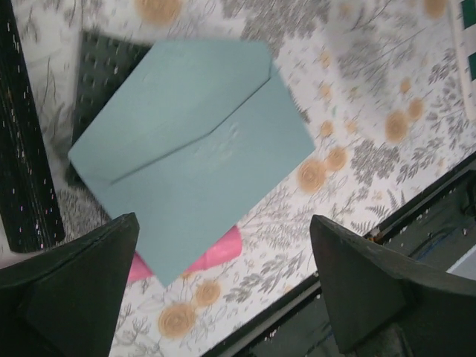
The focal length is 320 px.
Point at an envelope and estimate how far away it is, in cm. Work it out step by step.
Location: (195, 140)
Endpoints: (131, 75), (253, 206)
Size in pixels = √((253 − 131)² + (206 − 75)²) = 179 px
True size ≈ 15.6 cm
Depth = focal length × true size / size in pixels = 320 × 15.6 / 179 = 27.9 cm
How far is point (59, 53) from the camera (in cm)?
25.3
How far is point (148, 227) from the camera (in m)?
0.251
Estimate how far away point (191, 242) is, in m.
0.269
